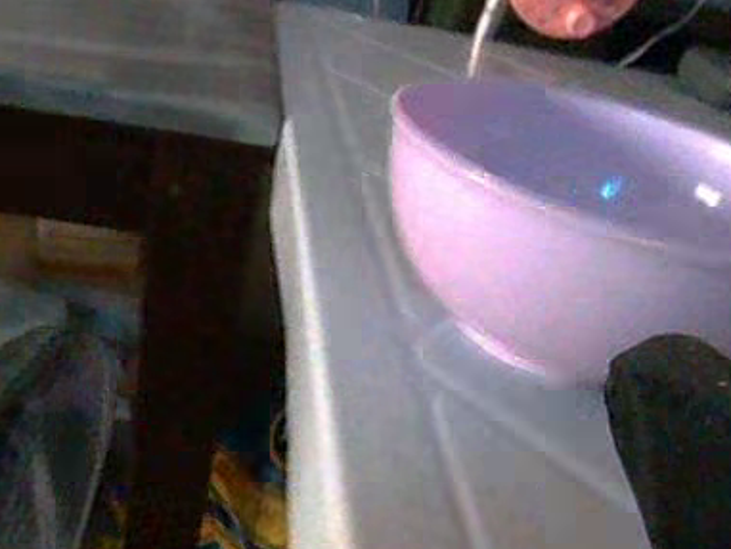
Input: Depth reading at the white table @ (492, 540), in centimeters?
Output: 17.1
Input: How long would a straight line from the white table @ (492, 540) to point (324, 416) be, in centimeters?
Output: 5.3
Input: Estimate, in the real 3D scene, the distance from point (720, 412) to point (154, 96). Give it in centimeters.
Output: 35.8
